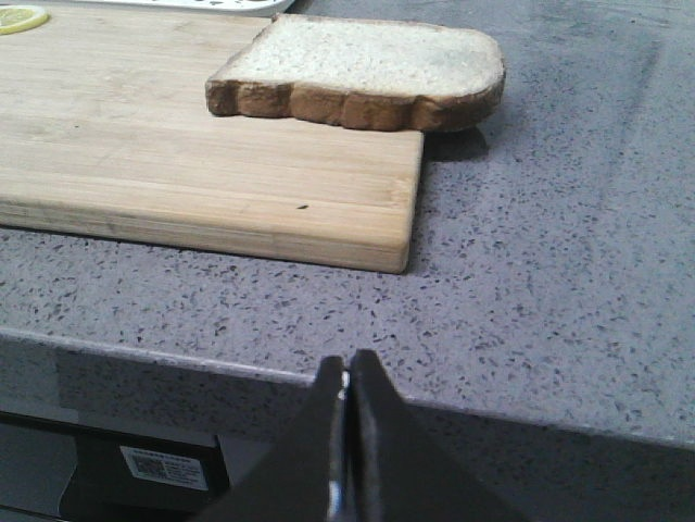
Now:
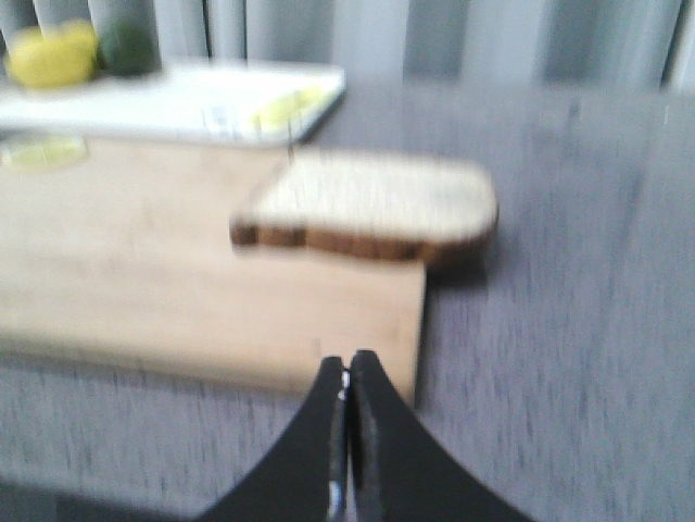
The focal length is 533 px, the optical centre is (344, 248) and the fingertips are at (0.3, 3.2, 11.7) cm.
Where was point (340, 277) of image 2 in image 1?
[328, 141]
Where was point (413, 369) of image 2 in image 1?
[407, 229]
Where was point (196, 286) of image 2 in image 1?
[169, 151]
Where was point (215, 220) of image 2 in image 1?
[191, 85]
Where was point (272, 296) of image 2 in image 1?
[253, 160]
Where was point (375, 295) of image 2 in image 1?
[366, 159]
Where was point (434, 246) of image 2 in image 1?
[434, 106]
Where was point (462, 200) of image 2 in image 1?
[466, 61]
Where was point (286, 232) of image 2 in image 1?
[268, 94]
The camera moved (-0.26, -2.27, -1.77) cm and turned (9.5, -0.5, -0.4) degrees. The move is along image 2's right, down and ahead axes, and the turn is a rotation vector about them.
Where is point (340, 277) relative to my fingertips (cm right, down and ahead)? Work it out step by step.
Match in image 1: (328, 141)
Lens distortion: small
Corrected for the turn = (328, 141) rotated by (-9.5, 0.5, 0.4) degrees = (333, 231)
Shift in y = 231 - 277 = -46 px
Pixels from centre = 231 - 248 = -17 px
Depth = (focal length × move down - pixels from centre × move ahead) / shift = (533 × (-2.27) - (-17) × (-1.77)) / (-46) = (-1209.91 - 30.09) / (-46) = -1240 / (-46) = 27.0 cm
Right of the camera = (x - centre x) × depth / focal length = (340 - 344) × 27.0 / 533 = -0.2 cm
Down from the camera = (y - centre y) × depth / focal length = (277 - 248) × 27.0 / 533 = 1.5 cm
From the fingertips = (right, down, depth) - fingertips = (-0.2, 1.5, 27.0) - (0.3, 3.2, 11.7) = (-0.5, -1.7, 15.3) cm
If I closed now, would that point be between the fingertips? no
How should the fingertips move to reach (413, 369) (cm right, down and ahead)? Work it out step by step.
Match in image 1: (407, 229)
Lens distortion: small
Corrected for the turn = (407, 229) rotated by (-9.5, 0.5, 0.4) degrees = (412, 318)
Shift in y = 318 - 369 = -51 px
Pixels from centre = 318 - 248 = 70 px
Depth = (focal length × move down - pixels from centre × move ahead) / shift = (533 × (-2.27) - 70 × (-1.77)) / (-51) = (-1209.91 - (-123.9)) / (-51) = -1086.01 / (-51) = 21.3 cm
Right of the camera = (x - centre x) × depth / focal length = (413 - 344) × 21.3 / 533 = 2.8 cm
Down from the camera = (y - centre y) × depth / focal length = (369 - 248) × 21.3 / 533 = 4.8 cm
From the fingertips = (right, down, depth) - fingertips = (2.8, 4.8, 21.3) - (0.3, 3.2, 11.7) = (2.5, 1.6, 9.6) cm
If I closed now, would that point be between the fingertips? no
